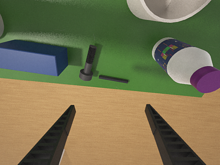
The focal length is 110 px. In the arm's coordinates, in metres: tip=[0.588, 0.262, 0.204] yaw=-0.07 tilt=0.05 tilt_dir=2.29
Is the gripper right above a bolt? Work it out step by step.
Bolt: pixel (88, 65)
Where the gripper would land: (111, 63)
Offset right in the picture ≈ -0.050 m
Offset up in the picture ≈ 0.004 m
Picture right, in the arm's axes = (cos(yaw), sin(yaw)) = (cos(-0.07), sin(-0.07)) = (0.998, -0.070)
Picture up, in the arm's axes = (-sin(yaw), cos(yaw)) = (0.070, 0.998)
Move = offset right · picture right + offset up · picture up = -0.050 · (0.998, -0.070) + 0.004 · (0.070, 0.998) = (-0.050, 0.007) m
Target = tip + move = (0.588, 0.262) + (-0.050, 0.007) = (0.538, 0.269) m
Length of the move = √((-0.050)² + 0.007²) = 0.050 m
Lined up (within 0.02 m)? 0.050 ≥ 0.02, so no
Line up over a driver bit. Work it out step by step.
Driver bit: pixel (113, 79)
Where the gripper would land: (111, 63)
Offset right in the picture ≈ 0.005 m
Offset up in the picture ≈ -0.039 m
Picture right, in the arm's axes = (cos(yaw), sin(yaw)) = (cos(-0.07), sin(-0.07)) = (0.998, -0.070)
Picture up, in the arm's axes = (-sin(yaw), cos(yaw)) = (0.070, 0.998)
Move = offset right · picture right + offset up · picture up = 0.005 · (0.998, -0.070) + (-0.039) · (0.070, 0.998) = (0.002, -0.039) m
Target = tip + move = (0.588, 0.262) + (0.002, -0.039) = (0.590, 0.223) m
Length of the move = √(0.002² + (-0.039)²) = 0.039 m
Already lined up (within 0.02 m)? 0.039 ≥ 0.02, so no
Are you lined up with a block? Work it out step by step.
Block: pixel (33, 57)
Where the gripper would land: (111, 63)
Offset right in the picture ≈ -0.138 m
Offset up in the picture ≈ 0.033 m
Picture right, in the arm's axes = (cos(yaw), sin(yaw)) = (cos(-0.07), sin(-0.07)) = (0.998, -0.070)
Picture up, in the arm's axes = (-sin(yaw), cos(yaw)) = (0.070, 0.998)
Move = offset right · picture right + offset up · picture up = -0.138 · (0.998, -0.070) + 0.033 · (0.070, 0.998) = (-0.135, 0.043) m
Target = tip + move = (0.588, 0.262) + (-0.135, 0.043) = (0.453, 0.305) m
Length of the move = √((-0.135)² + 0.043²) = 0.142 m
Lined up (within 0.02 m)? 0.142 ≥ 0.02, so no
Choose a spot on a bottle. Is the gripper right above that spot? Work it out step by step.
Bottle: pixel (187, 64)
Where the gripper would land: (111, 63)
Offset right in the picture ≈ 0.098 m
Offset up in the picture ≈ 0.040 m
Picture right, in the arm's axes = (cos(yaw), sin(yaw)) = (cos(-0.07), sin(-0.07)) = (0.998, -0.070)
Picture up, in the arm's axes = (-sin(yaw), cos(yaw)) = (0.070, 0.998)
Move = offset right · picture right + offset up · picture up = 0.098 · (0.998, -0.070) + 0.040 · (0.070, 0.998) = (0.101, 0.033) m
Target = tip + move = (0.588, 0.262) + (0.101, 0.033) = (0.689, 0.295) m
Length of the move = √(0.101² + 0.033²) = 0.106 m
Lined up (within 0.02 m)? 0.106 ≥ 0.02, so no
